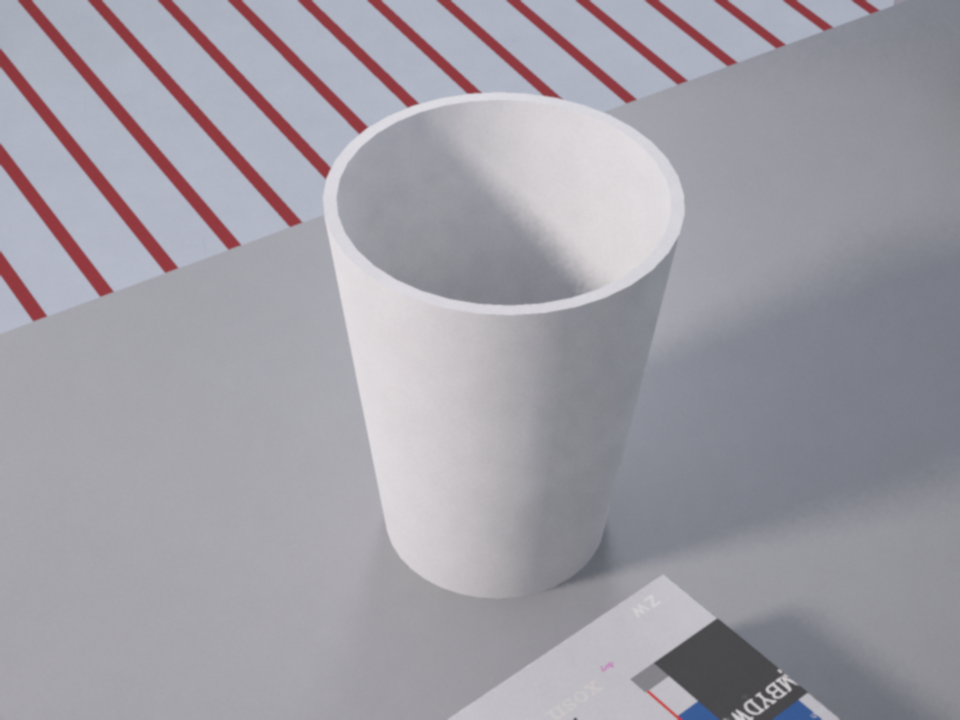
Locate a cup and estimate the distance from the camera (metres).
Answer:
(500, 383), 0.441 metres

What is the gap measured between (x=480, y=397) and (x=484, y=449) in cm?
1.8

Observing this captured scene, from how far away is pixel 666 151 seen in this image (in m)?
0.641

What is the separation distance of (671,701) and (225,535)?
0.133 m

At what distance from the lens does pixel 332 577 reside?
507 mm

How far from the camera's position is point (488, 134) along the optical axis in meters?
0.487

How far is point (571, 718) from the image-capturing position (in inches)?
17.31

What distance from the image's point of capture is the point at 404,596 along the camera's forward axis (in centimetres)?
50.3

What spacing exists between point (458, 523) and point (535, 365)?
0.199ft

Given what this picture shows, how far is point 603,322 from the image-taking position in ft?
1.427

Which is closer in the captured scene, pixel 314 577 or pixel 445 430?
pixel 445 430

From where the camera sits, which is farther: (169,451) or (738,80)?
(738,80)

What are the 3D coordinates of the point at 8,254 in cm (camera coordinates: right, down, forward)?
(-38.8, -8.7, 167.0)

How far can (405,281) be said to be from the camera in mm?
499

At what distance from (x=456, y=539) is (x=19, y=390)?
14.3cm

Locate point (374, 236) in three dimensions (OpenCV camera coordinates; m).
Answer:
(-0.025, -0.029, 0.483)

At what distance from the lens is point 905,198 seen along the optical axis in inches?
24.61

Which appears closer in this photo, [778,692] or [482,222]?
[778,692]
